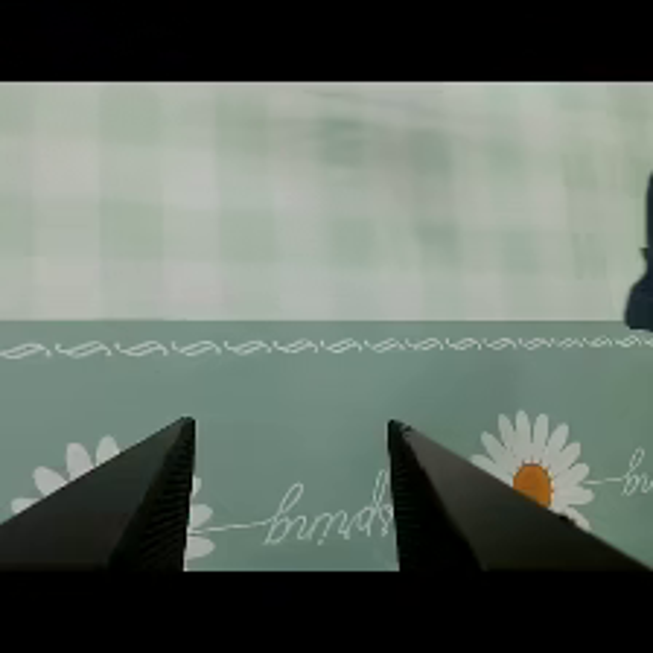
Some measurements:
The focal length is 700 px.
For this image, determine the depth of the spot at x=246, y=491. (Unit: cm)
44.1 cm
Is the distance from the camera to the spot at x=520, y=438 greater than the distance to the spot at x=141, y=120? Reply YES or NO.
YES
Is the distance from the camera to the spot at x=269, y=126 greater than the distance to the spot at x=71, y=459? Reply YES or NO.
YES
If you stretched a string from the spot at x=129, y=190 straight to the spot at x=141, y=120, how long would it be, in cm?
5.0 cm
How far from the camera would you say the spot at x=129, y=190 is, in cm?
44.8 cm
